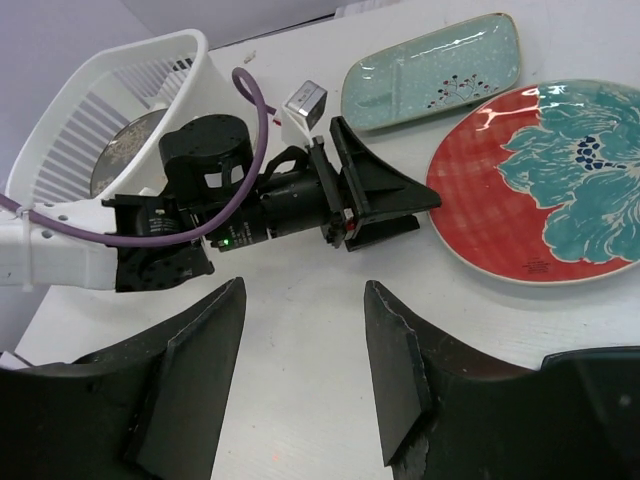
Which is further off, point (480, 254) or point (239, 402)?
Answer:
point (239, 402)
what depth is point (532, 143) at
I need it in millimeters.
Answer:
384 millimeters
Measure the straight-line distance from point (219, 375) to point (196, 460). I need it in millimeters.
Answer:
25 millimeters
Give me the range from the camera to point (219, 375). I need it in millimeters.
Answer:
114 millimeters
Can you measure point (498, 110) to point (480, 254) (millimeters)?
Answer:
164 millimeters
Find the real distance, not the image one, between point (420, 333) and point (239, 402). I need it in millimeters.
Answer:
391 millimeters
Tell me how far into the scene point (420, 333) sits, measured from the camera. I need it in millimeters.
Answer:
93 millimeters
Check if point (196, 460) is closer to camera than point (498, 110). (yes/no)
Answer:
yes
